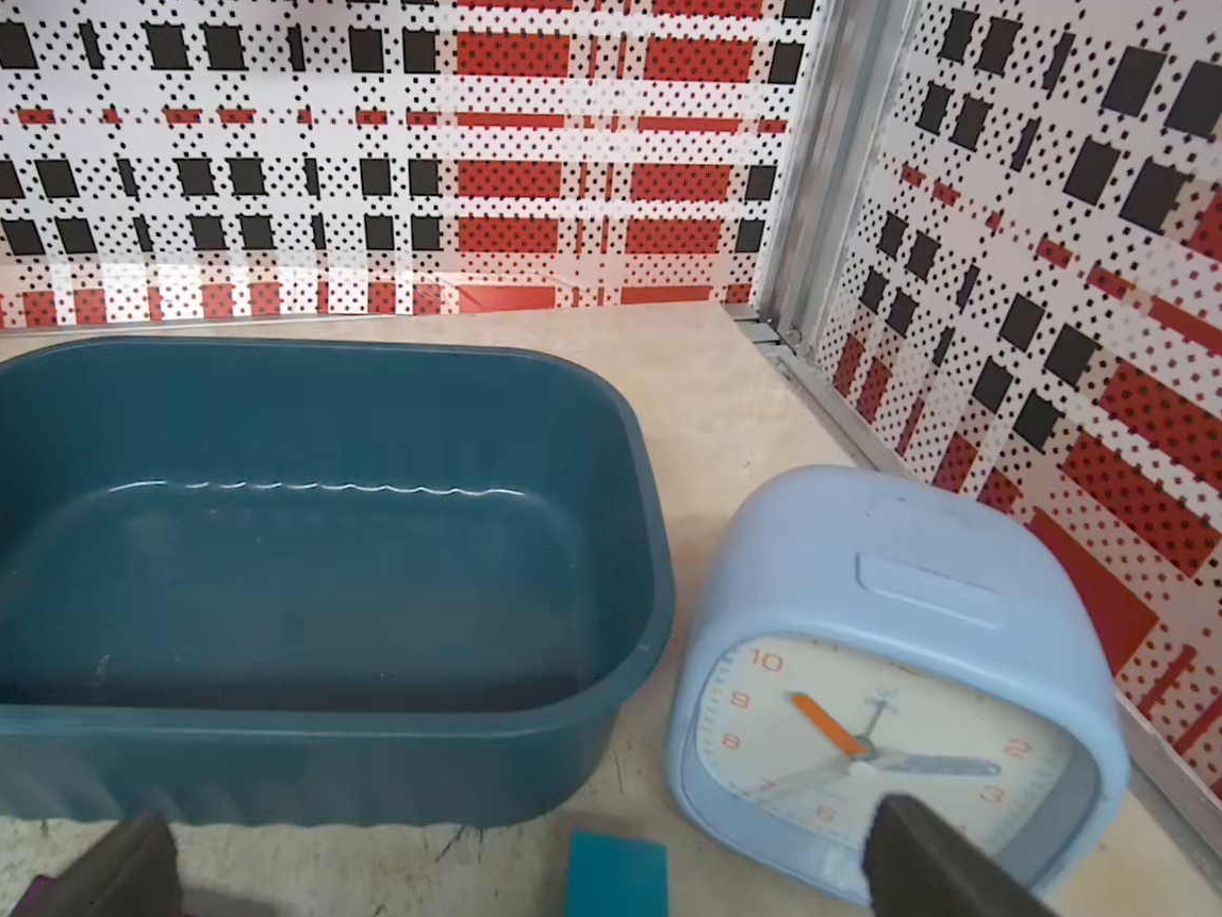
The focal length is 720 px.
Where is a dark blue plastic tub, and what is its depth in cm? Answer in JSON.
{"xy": [205, 580], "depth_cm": 27.1}
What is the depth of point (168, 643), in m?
0.248
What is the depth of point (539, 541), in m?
0.295
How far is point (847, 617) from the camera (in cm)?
15.1
